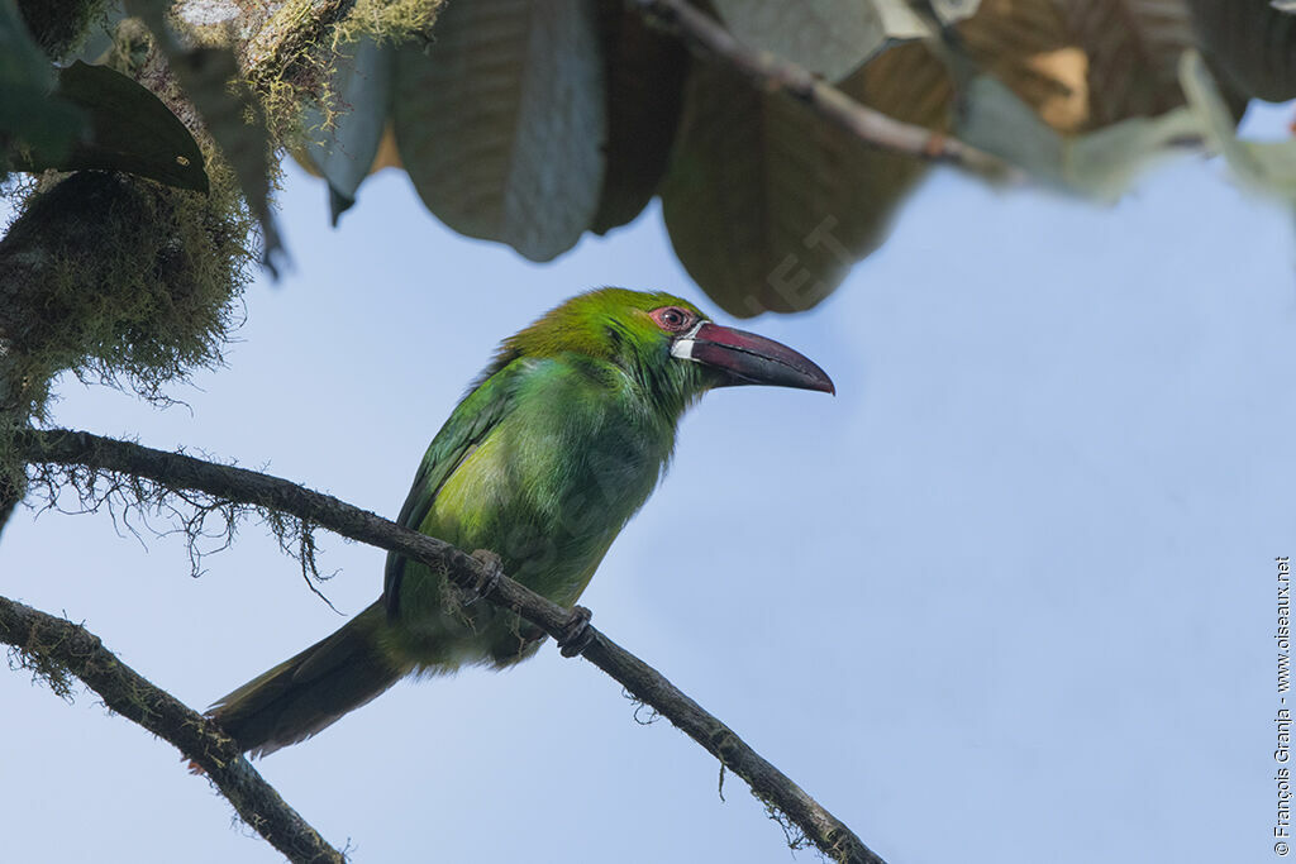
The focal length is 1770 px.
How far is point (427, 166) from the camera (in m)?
0.519
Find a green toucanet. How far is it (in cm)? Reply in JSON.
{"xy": [523, 495], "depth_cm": 71.6}
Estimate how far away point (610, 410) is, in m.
0.738
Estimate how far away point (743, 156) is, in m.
0.519
